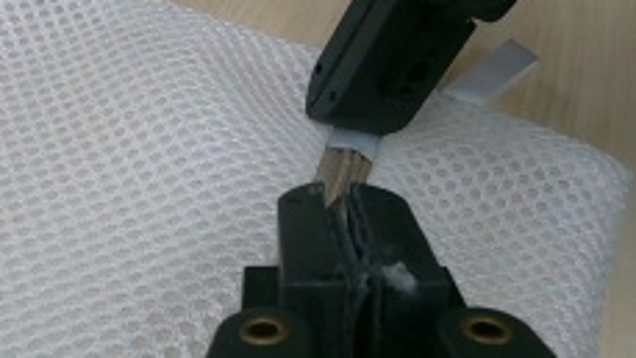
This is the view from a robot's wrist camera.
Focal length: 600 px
true distance the surface at (498, 31) to the surface at (220, 154): 10.7 centimetres
true distance the surface at (395, 198) to the surface at (104, 129): 8.5 centimetres
true distance the surface at (15, 154) to the surface at (506, 120): 12.2 centimetres
distance from camera to the surface at (15, 154): 13.9 centimetres
